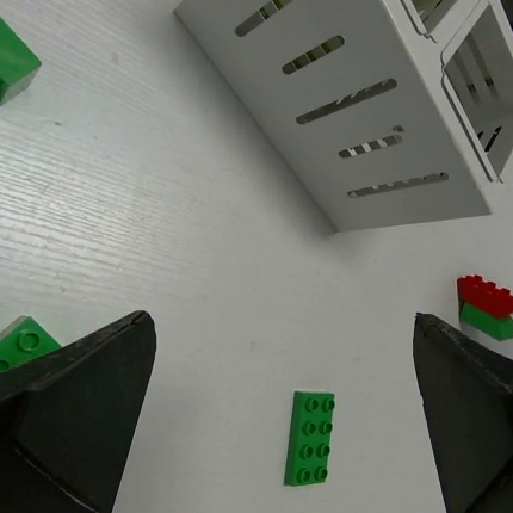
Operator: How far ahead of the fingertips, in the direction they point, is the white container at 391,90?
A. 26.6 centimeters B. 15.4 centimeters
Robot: B
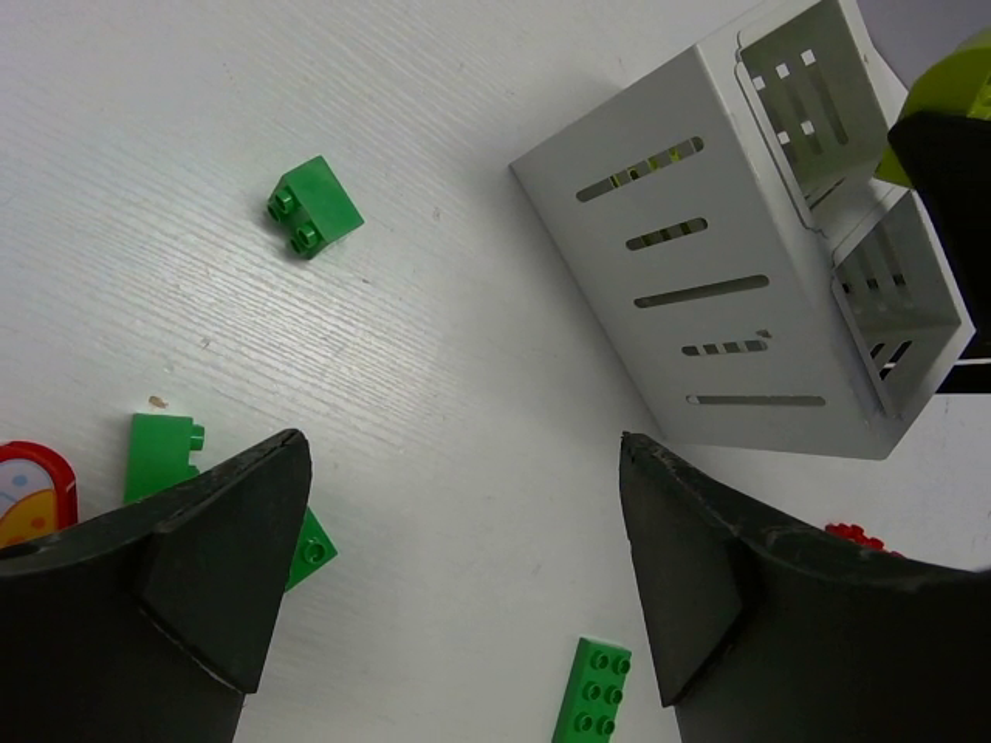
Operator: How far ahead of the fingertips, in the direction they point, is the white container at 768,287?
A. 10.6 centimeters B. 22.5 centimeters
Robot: A
